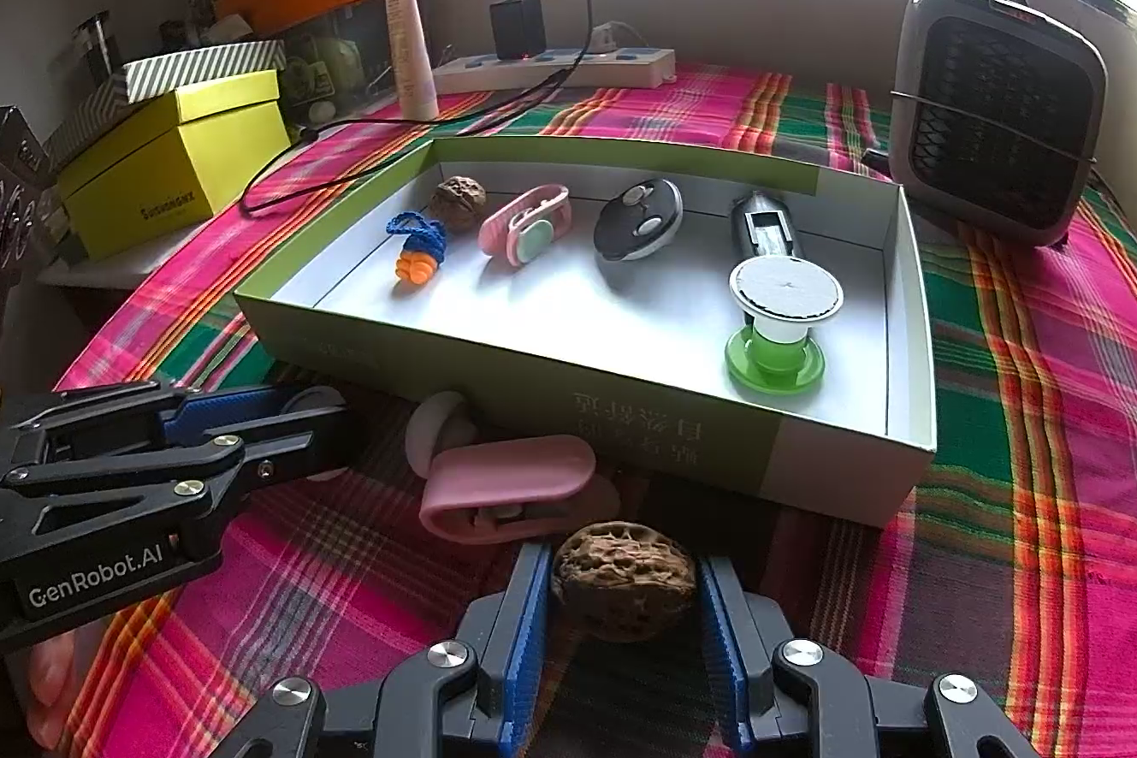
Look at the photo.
A time-of-flight sensor at the camera times light round trips. Which gives the longer round trip: the walnut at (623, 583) or the power strip? the power strip
Were the two exactly the same model, which would appear bigger in this gripper's view, the power strip or the walnut? the walnut
